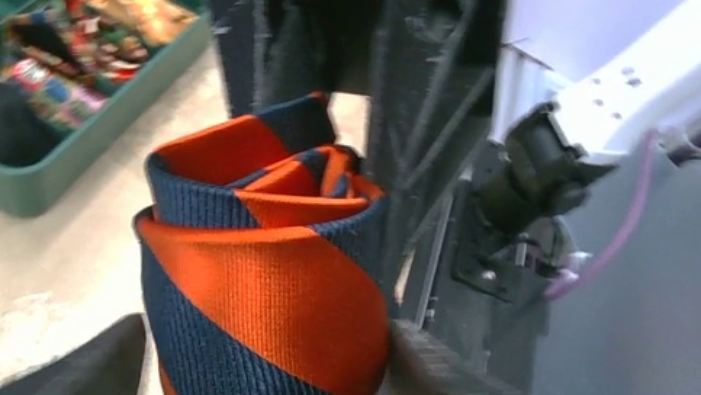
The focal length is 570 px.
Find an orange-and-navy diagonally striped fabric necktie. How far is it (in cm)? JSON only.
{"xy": [267, 312], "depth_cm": 9.7}
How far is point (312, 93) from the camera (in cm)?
15.7
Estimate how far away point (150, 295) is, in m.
0.11
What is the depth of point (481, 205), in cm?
59.0
